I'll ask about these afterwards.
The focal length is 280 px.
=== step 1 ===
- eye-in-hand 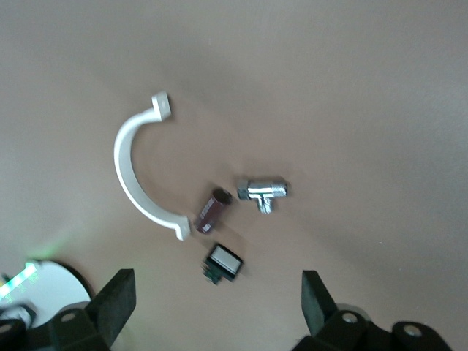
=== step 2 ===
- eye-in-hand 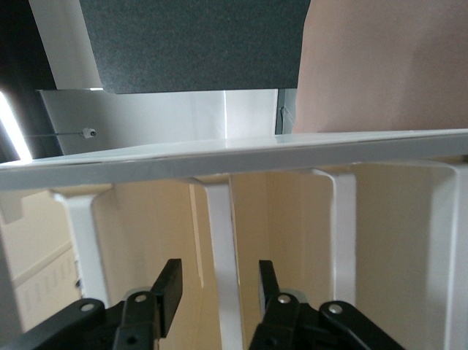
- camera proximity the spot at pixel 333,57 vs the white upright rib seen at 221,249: The white upright rib seen at 221,249
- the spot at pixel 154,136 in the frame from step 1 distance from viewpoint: 38 cm
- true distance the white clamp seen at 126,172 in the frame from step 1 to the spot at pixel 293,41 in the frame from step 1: 28 cm
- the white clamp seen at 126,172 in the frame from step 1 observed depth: 40 cm
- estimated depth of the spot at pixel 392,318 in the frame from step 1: 37 cm
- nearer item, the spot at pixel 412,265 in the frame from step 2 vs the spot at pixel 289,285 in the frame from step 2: The spot at pixel 412,265 in the frame from step 2
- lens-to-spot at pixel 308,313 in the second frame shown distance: 11 cm
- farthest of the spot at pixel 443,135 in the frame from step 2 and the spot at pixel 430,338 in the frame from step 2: The spot at pixel 430,338 in the frame from step 2
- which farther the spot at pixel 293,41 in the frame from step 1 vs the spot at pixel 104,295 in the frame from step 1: The spot at pixel 293,41 in the frame from step 1
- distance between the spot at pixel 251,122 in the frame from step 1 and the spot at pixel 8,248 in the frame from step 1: 64 cm
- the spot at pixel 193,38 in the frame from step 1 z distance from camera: 31 cm
